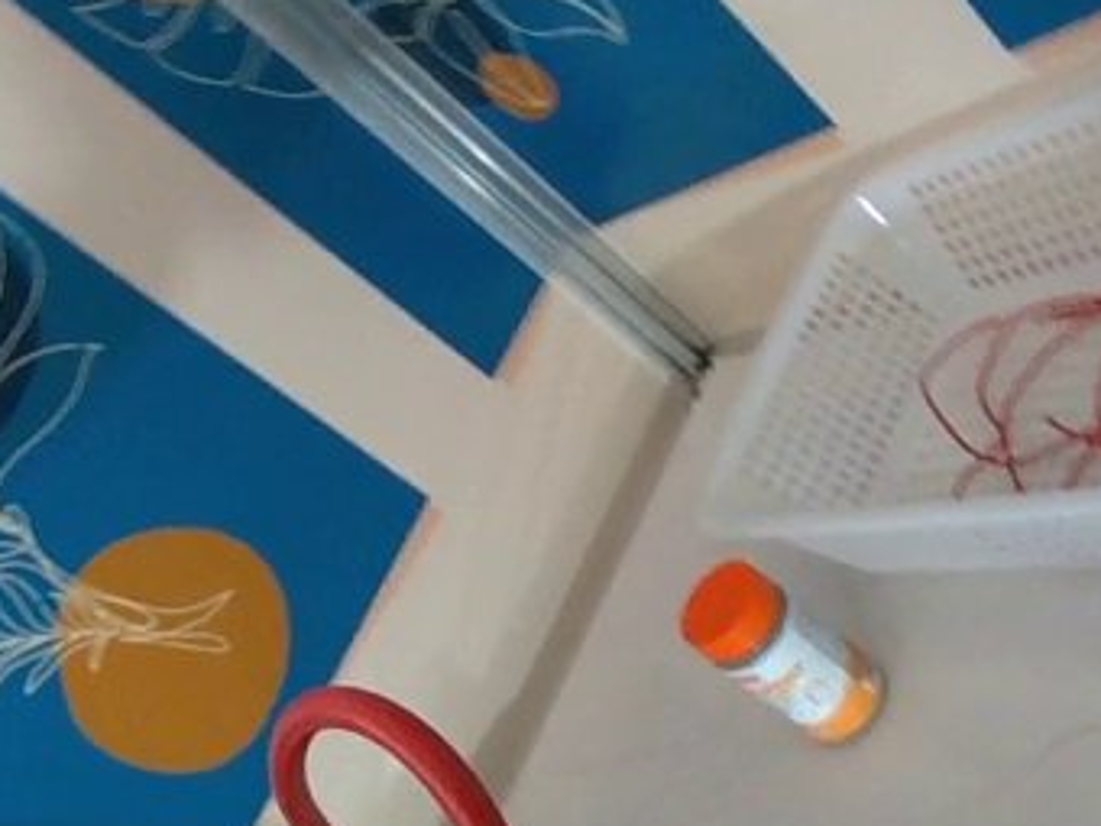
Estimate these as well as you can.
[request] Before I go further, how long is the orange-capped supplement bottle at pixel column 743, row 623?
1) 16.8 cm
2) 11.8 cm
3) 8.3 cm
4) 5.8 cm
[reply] 2) 11.8 cm
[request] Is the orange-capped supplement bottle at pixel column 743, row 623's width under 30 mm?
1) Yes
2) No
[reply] 2) No
